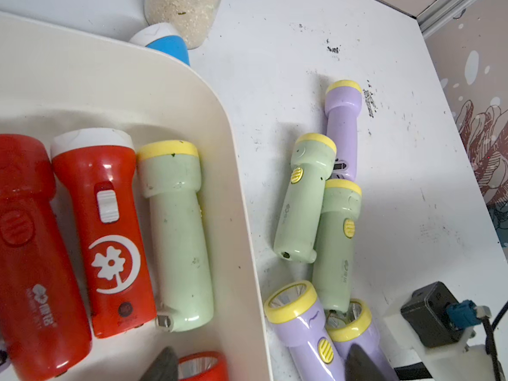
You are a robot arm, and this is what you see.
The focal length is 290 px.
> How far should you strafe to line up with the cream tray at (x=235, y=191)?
Left 1.6 centimeters
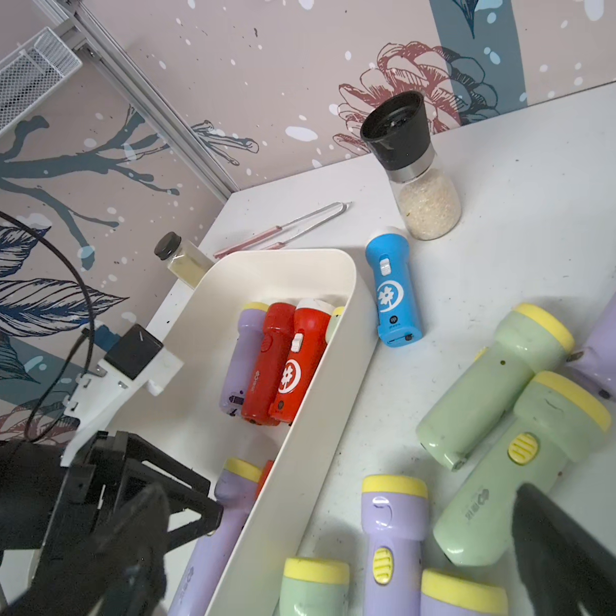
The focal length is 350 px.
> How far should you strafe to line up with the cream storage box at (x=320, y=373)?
Left 1.7 centimeters
